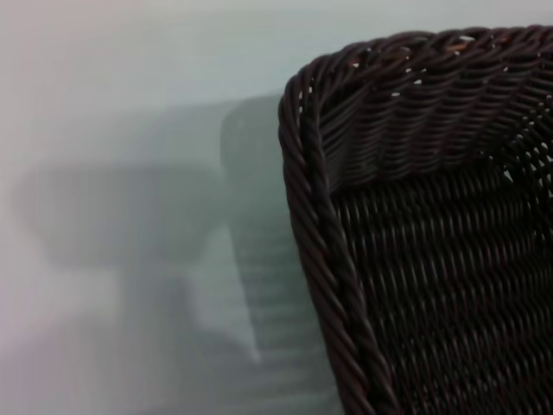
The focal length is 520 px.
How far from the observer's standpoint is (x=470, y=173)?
36.8 centimetres

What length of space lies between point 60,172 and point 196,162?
0.261ft

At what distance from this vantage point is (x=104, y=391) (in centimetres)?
27.9

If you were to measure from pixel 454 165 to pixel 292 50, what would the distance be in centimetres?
13.8

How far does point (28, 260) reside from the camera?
0.958 feet

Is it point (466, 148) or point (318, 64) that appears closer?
point (318, 64)

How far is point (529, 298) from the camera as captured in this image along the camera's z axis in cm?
34.6

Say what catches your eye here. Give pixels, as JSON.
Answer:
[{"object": "brown basket", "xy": [415, 217]}]

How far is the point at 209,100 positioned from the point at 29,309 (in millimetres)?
166

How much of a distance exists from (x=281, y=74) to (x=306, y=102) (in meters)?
0.141

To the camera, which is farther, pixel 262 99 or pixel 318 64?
pixel 262 99

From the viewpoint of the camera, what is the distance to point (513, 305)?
34.1 cm

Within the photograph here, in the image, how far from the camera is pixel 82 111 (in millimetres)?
325

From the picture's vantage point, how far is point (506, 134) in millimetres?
355

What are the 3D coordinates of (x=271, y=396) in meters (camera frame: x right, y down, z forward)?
(0.001, 0.105, 0.299)

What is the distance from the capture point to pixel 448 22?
0.409m

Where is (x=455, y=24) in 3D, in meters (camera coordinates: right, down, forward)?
(0.143, -0.143, 0.410)

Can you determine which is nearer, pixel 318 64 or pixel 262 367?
pixel 318 64
